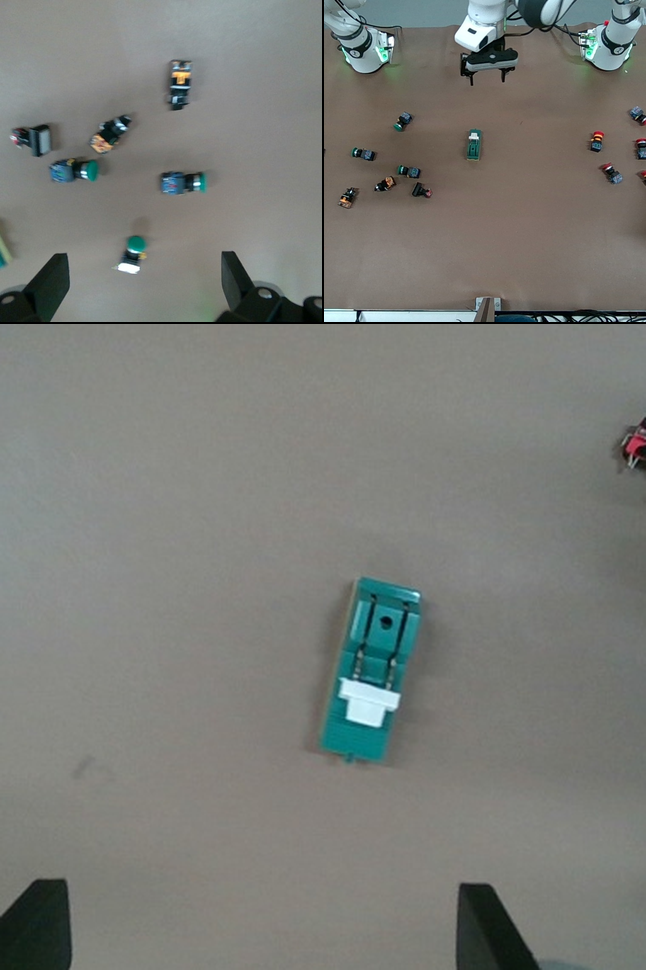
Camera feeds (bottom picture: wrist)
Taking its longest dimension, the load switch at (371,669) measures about 119 mm.
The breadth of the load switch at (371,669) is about 45 mm.
